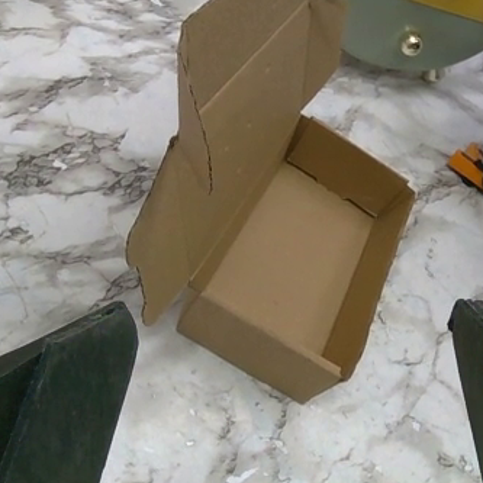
Q: Lateral offset direction of the box located at 269,216 relative to the TCP: left or right? Tell me briefly.
A: Left for the box located at 269,216.
Q: how far in front of the tool tip is the box located at 269,216, along the approach
A rough figure will do. Answer in a sentence.
A: I'd say 20 cm.
